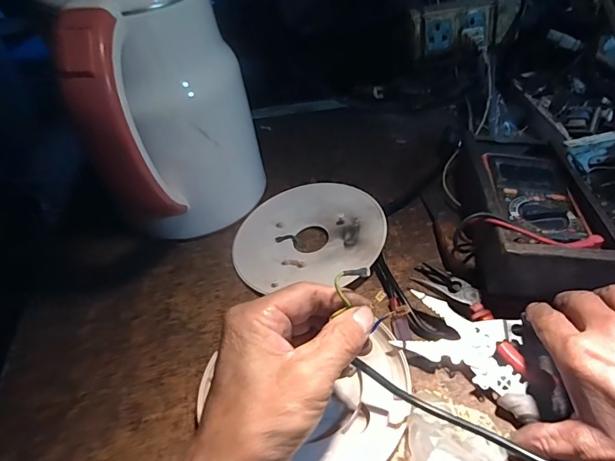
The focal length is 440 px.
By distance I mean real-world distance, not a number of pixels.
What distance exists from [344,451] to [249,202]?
0.28 meters

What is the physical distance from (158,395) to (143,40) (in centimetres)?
27.4

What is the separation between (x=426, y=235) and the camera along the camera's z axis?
43.5 centimetres

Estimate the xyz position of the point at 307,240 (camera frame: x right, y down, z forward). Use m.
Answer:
(0.002, 0.010, 0.449)

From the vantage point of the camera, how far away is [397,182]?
494mm

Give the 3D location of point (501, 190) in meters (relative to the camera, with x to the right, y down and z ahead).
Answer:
(0.183, -0.037, 0.393)

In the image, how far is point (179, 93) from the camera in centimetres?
40.3

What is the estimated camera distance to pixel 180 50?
0.39 m

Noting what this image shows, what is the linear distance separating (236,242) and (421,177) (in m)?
0.22

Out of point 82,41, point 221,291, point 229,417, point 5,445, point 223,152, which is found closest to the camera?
point 229,417

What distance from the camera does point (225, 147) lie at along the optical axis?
0.46 m

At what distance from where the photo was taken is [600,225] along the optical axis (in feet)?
1.11

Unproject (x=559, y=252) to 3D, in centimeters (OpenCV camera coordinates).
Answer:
(18.8, 1.6, 30.4)

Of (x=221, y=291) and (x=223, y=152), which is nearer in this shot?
(x=221, y=291)

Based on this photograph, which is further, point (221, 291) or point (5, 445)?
point (221, 291)

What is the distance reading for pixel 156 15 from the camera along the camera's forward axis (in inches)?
14.34

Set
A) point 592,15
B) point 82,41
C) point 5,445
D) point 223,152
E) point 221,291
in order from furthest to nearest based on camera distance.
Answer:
point 592,15 → point 223,152 → point 221,291 → point 5,445 → point 82,41

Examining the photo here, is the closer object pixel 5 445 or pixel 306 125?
pixel 5 445

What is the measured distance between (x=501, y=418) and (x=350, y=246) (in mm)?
196

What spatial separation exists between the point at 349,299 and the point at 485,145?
274 mm

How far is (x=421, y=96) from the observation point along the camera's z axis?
599 mm

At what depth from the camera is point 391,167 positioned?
516 mm

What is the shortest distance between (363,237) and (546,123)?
11.05 inches
